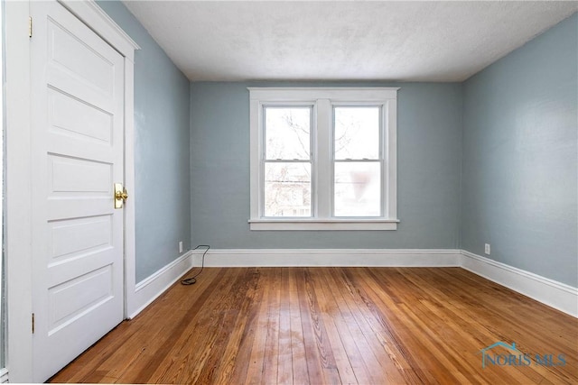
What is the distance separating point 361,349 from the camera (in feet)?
5.75

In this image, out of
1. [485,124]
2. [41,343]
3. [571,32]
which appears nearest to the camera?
[41,343]

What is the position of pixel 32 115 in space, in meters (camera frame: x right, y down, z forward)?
(-1.31, -0.39, 1.38)

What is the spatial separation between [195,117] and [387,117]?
8.72 ft

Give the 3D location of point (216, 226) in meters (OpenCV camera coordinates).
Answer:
(-1.01, 0.48, 3.75)

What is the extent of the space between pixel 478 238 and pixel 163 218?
12.4 feet

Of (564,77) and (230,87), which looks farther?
(230,87)

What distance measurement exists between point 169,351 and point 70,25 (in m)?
2.10

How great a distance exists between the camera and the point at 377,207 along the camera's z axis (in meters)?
3.85

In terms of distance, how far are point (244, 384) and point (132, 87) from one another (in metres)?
2.30

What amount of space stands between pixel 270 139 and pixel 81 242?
2598 millimetres

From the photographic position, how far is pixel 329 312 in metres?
2.29

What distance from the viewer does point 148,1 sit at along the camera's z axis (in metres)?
2.12

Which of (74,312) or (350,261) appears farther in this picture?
(350,261)

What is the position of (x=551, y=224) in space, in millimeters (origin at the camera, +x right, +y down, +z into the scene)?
(2396, 289, 2465)

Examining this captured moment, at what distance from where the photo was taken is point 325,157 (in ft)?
12.3

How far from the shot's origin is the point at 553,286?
2424 mm

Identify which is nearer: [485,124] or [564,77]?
[564,77]

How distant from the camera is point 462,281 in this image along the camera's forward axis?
311 centimetres

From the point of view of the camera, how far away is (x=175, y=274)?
3.14m

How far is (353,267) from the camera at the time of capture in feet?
12.1

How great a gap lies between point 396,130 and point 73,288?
3800 mm

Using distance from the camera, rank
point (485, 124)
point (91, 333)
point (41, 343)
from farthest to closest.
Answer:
1. point (485, 124)
2. point (91, 333)
3. point (41, 343)
